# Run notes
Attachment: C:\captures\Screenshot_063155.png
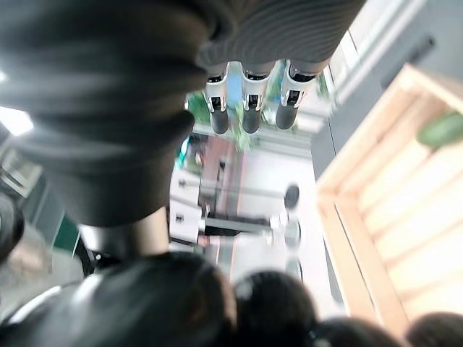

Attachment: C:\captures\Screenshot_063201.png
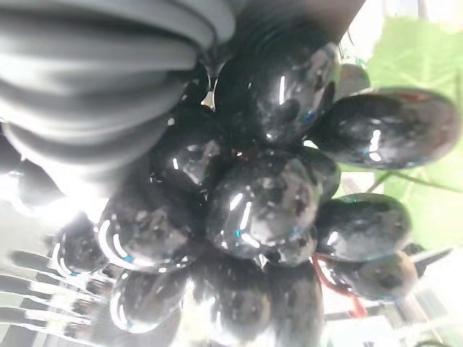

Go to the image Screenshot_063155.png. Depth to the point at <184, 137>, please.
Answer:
7 centimeters
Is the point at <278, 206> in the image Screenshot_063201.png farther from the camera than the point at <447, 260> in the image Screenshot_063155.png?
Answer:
No
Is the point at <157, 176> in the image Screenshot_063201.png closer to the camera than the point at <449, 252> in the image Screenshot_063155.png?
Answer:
Yes
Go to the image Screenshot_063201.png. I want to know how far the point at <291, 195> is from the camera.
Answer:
6 centimeters
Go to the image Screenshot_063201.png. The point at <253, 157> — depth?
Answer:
7 centimeters
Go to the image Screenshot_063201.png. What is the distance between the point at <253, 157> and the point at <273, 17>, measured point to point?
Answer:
4 centimeters
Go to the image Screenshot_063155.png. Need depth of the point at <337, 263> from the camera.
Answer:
44 centimeters
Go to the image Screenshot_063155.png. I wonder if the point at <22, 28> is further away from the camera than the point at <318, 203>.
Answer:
No
